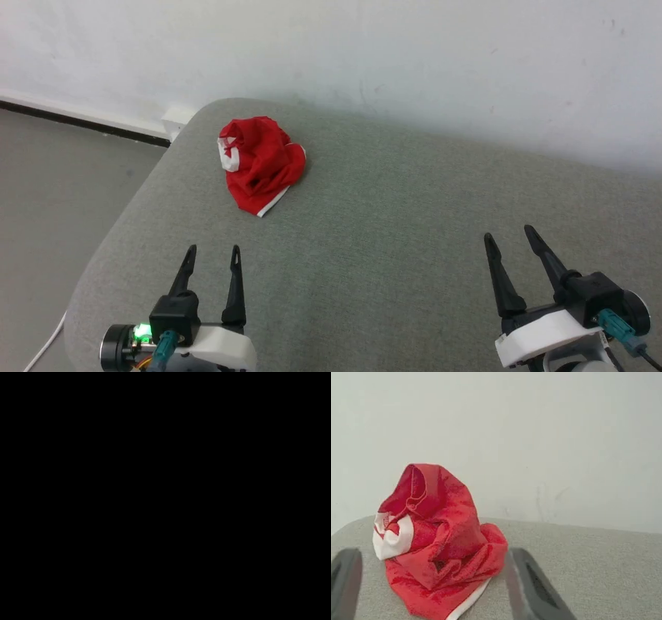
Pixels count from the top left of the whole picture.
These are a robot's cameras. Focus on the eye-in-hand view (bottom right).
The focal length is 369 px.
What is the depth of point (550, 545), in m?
0.45
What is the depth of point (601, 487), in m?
0.62
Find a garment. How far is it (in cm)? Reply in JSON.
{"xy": [437, 545], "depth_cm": 32.4}
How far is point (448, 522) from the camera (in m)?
0.34
